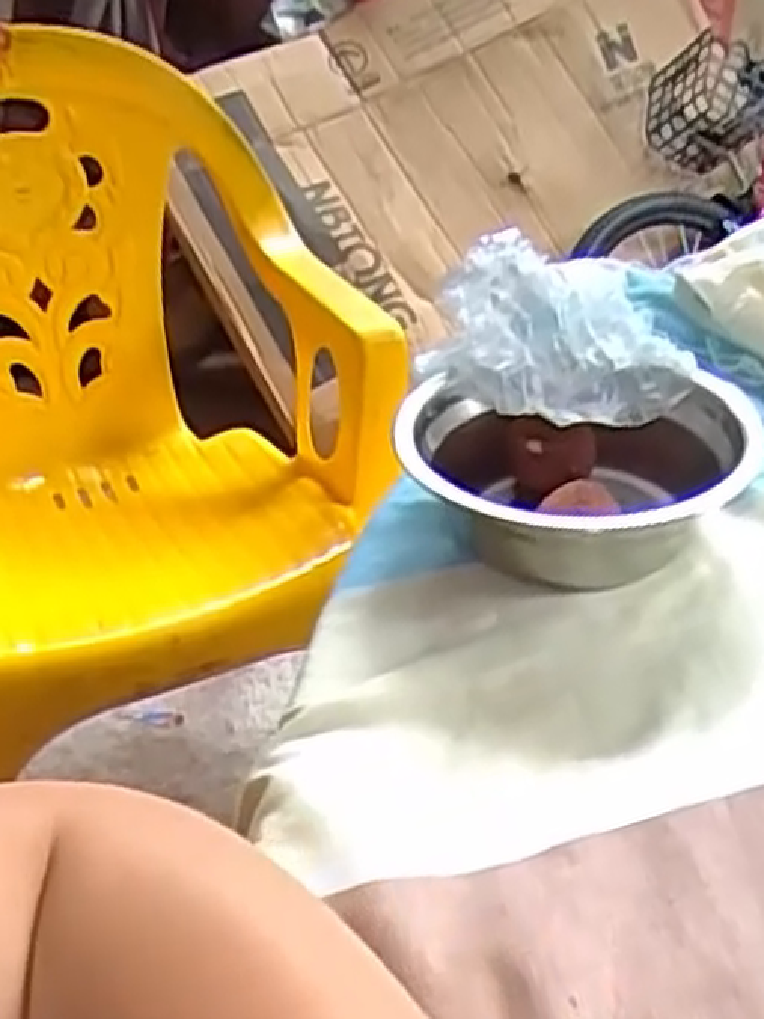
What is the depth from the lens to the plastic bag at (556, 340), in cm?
47.8
